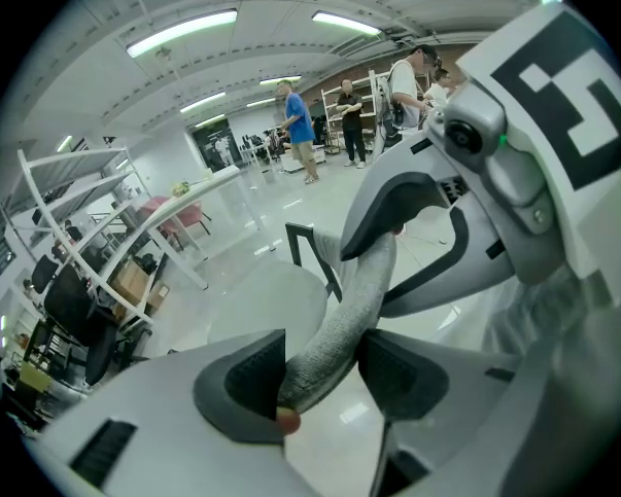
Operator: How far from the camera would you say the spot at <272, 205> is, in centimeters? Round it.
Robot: Approximately 231cm.
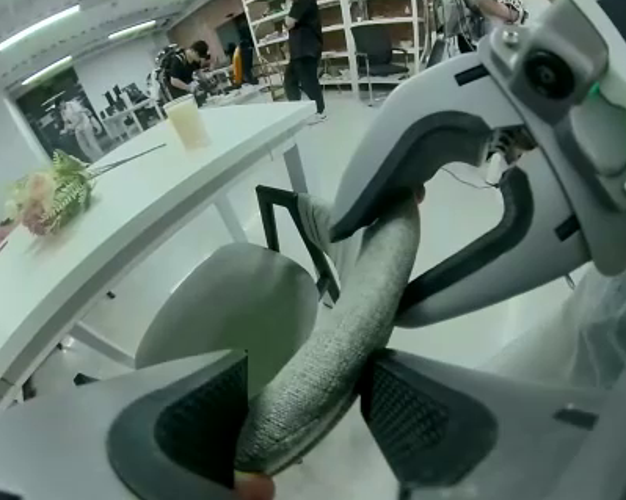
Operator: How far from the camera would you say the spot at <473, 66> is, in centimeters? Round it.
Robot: Approximately 8cm.
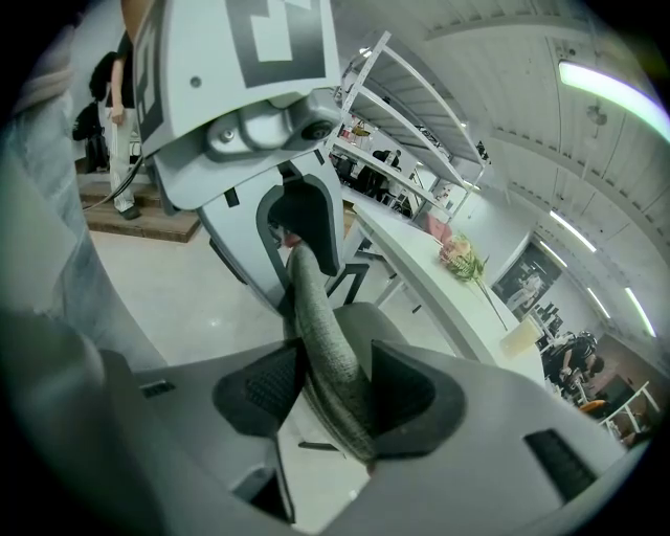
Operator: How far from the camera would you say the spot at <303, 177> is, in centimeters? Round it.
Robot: Approximately 11cm.
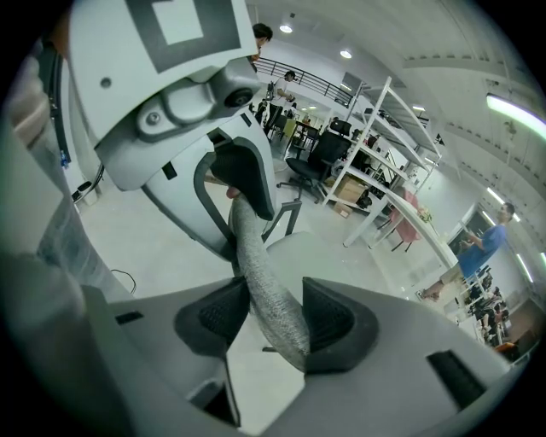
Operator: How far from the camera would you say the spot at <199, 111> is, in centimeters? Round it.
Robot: Approximately 7cm.
